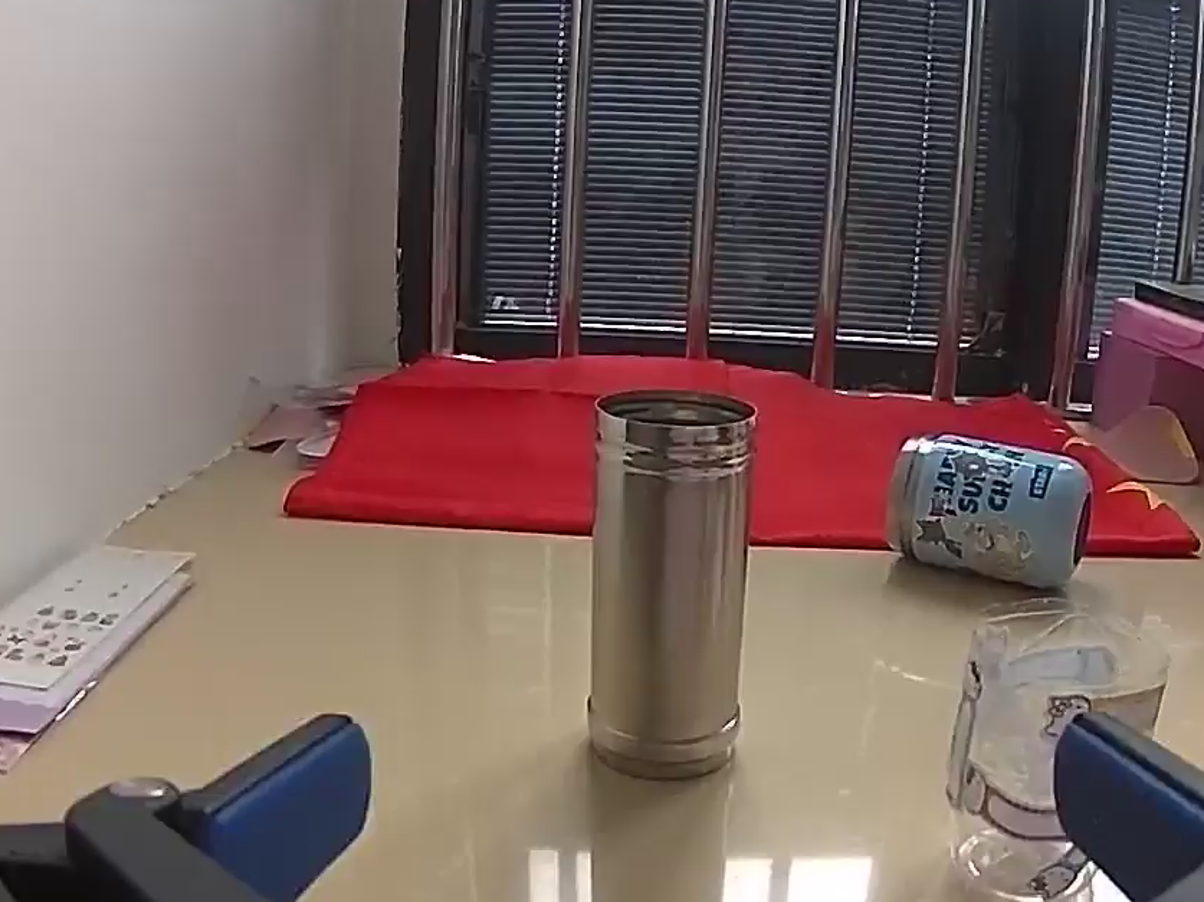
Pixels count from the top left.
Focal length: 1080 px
Suppose the picture is reflected across a vertical line. Would the steel cup at pixel (669,602) then sit to the right or left of the light blue printed cup at pixel (988,508)?
right
If the light blue printed cup at pixel (988,508) rolls and bumps the steel cup at pixel (669,602), does the steel cup at pixel (669,602) get pushed left or right as the camera sees it?
left
